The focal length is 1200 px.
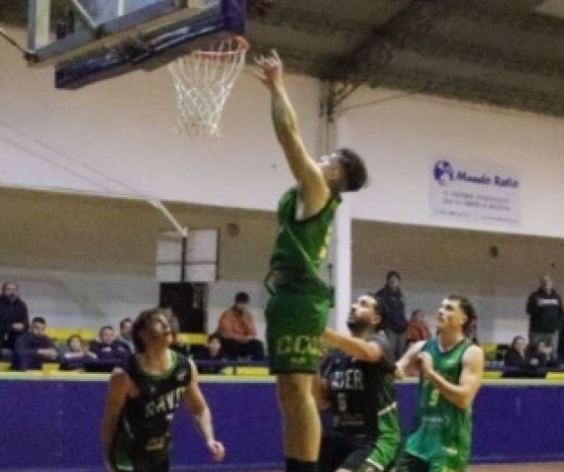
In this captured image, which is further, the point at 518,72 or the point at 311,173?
the point at 518,72

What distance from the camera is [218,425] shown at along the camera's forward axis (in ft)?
56.7

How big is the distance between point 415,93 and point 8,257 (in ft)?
26.9

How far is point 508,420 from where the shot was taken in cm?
2001

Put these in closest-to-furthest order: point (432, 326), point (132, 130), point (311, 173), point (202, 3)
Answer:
point (311, 173), point (202, 3), point (132, 130), point (432, 326)

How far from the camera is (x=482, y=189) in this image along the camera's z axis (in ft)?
77.4

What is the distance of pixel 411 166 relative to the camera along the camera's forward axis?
2286 cm

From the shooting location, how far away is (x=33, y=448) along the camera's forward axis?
51.9 ft

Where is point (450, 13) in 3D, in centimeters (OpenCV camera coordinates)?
(289, -381, 2056)

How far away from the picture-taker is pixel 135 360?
23.6ft

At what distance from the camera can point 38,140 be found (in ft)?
63.5

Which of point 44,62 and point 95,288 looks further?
point 95,288

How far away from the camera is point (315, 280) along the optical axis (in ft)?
19.9

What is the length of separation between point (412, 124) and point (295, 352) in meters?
17.4

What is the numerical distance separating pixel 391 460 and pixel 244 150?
1403 centimetres

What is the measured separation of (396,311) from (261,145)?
3.82 m

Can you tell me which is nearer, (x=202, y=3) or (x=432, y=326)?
(x=202, y=3)

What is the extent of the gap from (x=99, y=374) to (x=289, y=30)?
7349 mm

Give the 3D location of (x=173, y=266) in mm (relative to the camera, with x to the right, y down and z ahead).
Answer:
(-1971, 551, 21751)

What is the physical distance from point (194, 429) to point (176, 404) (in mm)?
10025

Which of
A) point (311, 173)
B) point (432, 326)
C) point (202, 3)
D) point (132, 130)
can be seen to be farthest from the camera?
point (432, 326)

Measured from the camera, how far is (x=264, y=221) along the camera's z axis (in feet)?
76.7

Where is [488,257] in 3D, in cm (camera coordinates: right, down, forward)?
(460, 47, 2652)
